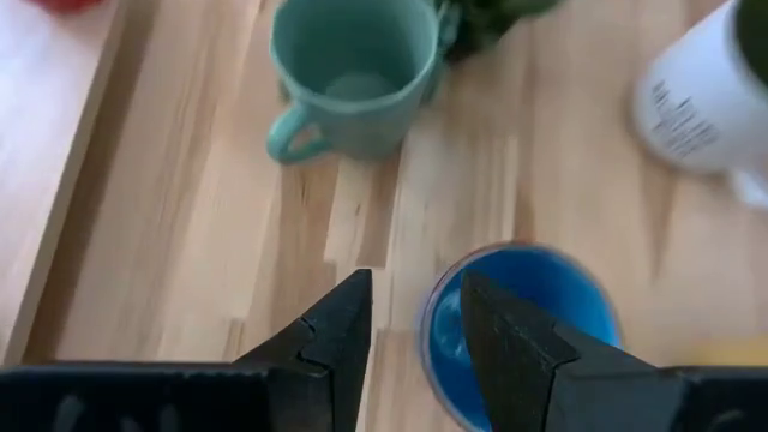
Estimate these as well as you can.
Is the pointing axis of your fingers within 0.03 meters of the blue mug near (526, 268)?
no
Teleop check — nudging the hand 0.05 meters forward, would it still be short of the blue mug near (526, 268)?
yes
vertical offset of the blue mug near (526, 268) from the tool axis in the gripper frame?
down: 0.032 meters
